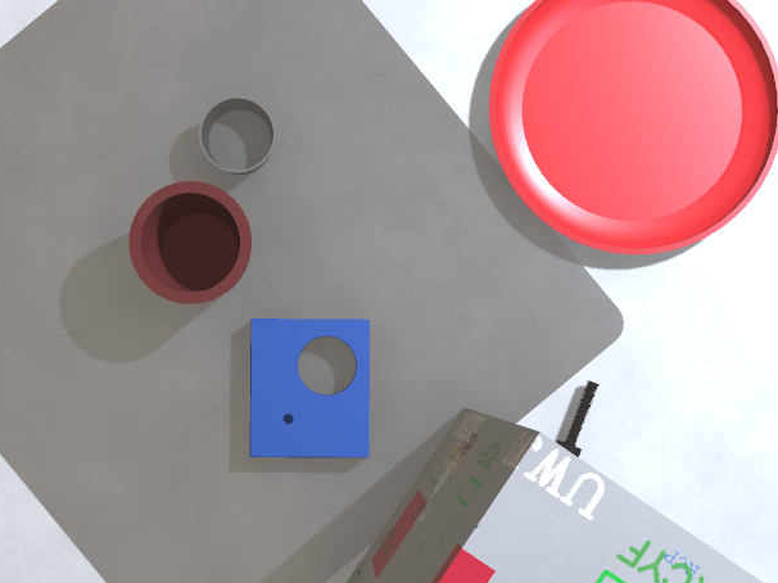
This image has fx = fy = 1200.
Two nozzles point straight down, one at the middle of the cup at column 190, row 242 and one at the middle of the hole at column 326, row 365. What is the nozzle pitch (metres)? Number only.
0.08
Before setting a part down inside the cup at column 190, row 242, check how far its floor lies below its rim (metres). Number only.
0.04
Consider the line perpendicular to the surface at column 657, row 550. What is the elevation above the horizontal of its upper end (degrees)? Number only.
90
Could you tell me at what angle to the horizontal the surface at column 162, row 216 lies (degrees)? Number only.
84
